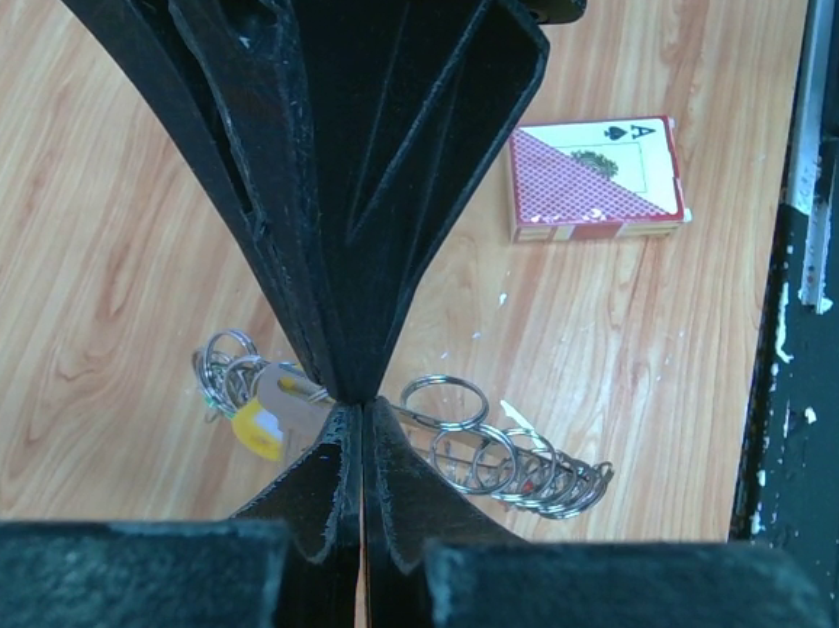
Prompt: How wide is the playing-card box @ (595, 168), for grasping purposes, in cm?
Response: 9.0 centimetres wide.

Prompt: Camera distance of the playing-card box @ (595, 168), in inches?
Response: About 13.7 inches.

